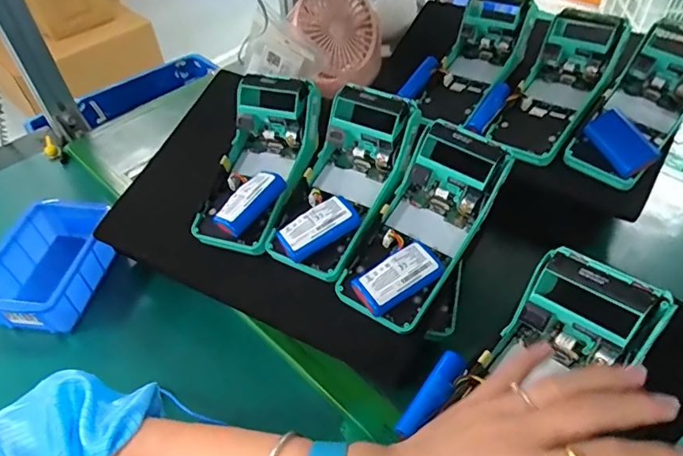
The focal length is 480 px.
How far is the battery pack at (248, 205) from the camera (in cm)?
42.7
